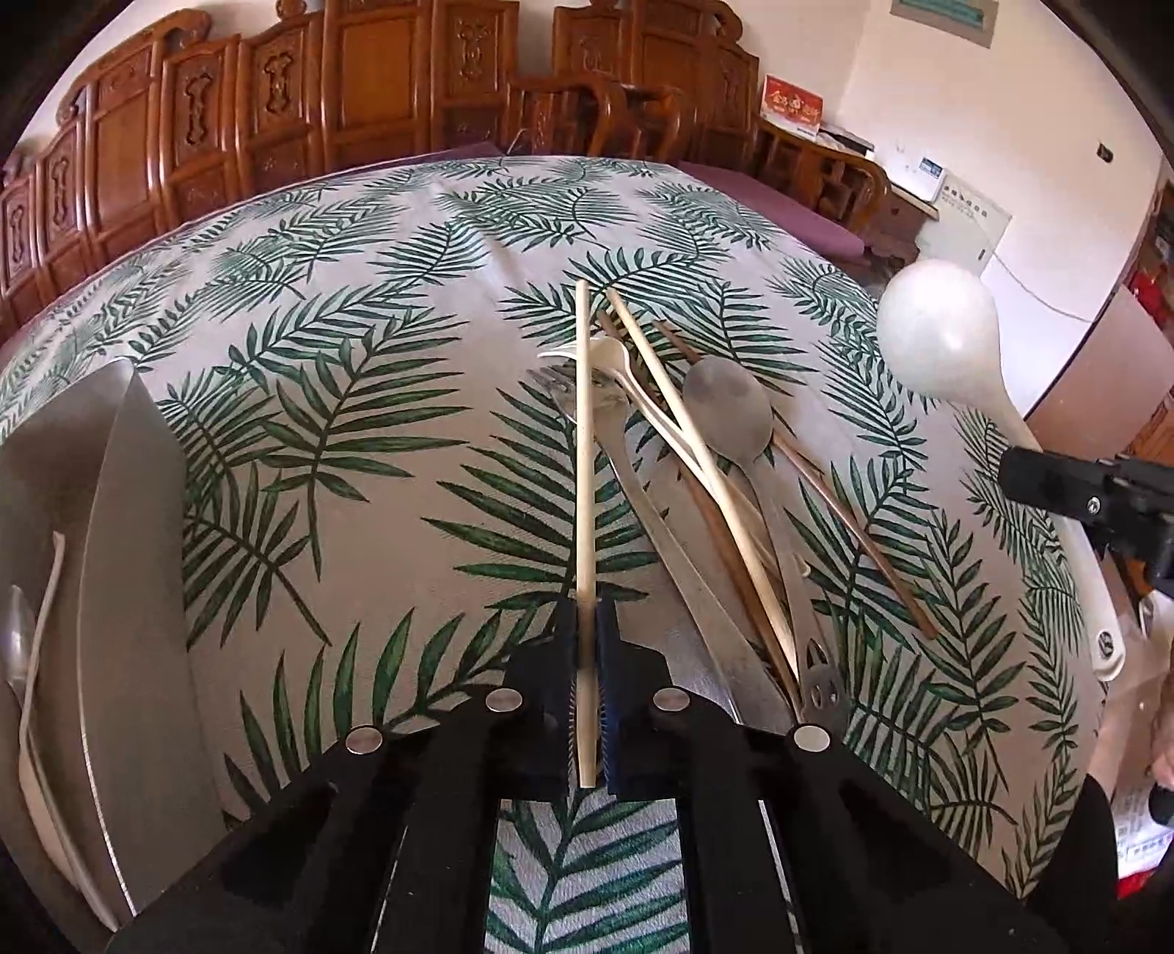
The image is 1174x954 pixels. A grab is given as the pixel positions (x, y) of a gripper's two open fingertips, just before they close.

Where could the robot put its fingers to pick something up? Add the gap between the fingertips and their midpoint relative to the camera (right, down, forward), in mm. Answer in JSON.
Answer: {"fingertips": [[668, 494], [739, 467]], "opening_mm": 36, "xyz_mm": [45, -7, 166]}

